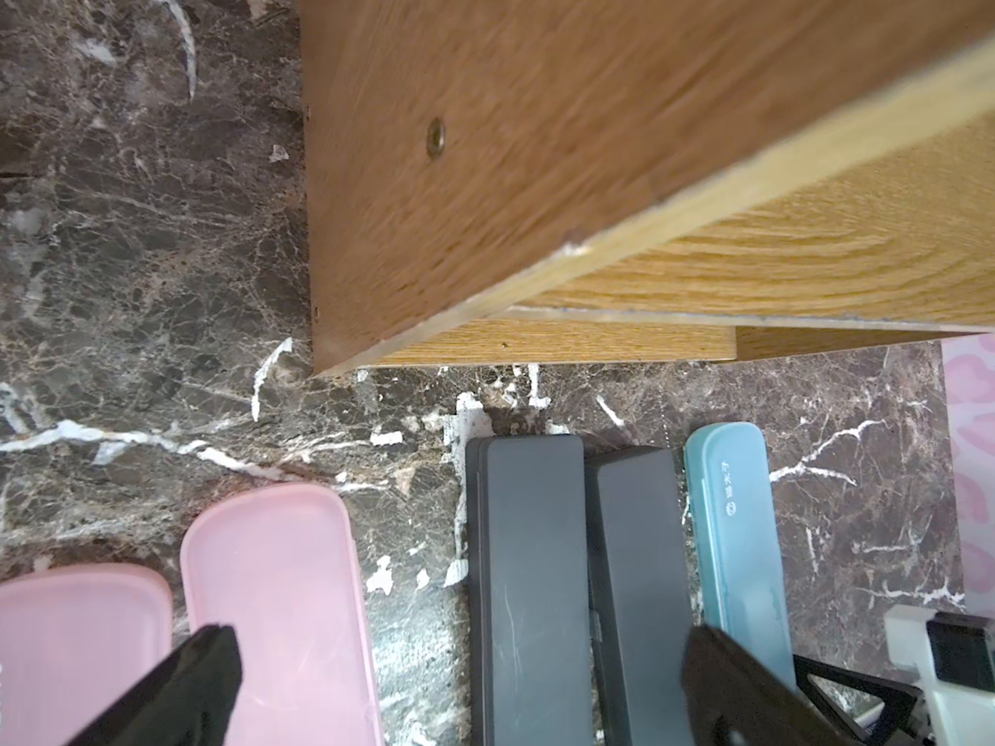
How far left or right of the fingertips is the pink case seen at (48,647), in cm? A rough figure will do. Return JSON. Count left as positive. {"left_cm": 15}
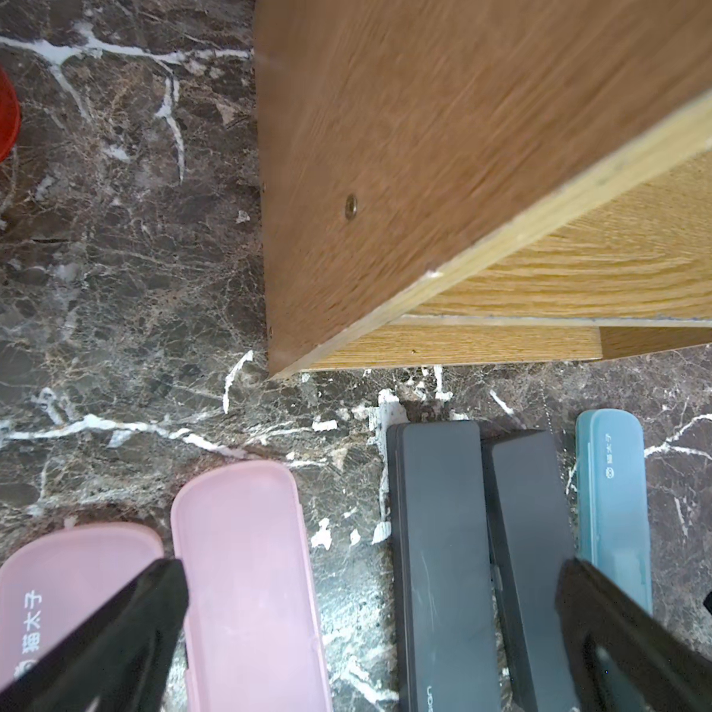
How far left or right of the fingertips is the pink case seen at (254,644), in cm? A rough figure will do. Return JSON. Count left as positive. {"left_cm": 7}
